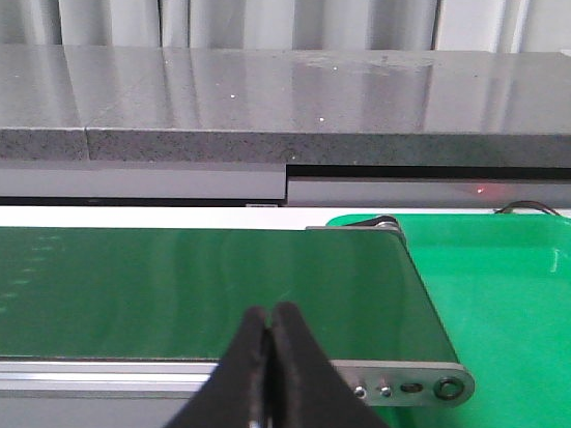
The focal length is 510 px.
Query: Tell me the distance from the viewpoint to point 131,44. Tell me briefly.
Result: Maybe 108.1 cm.
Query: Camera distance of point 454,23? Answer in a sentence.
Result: The depth is 109.6 cm.
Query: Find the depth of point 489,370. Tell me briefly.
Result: 36.7 cm, roughly.
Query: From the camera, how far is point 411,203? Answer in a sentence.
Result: That's 61.6 cm.
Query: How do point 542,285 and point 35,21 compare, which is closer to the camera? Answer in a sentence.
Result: Point 542,285 is the nearer one.
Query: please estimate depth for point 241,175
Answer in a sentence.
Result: The depth is 59.5 cm.
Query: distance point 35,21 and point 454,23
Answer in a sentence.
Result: I get 88.4 cm.
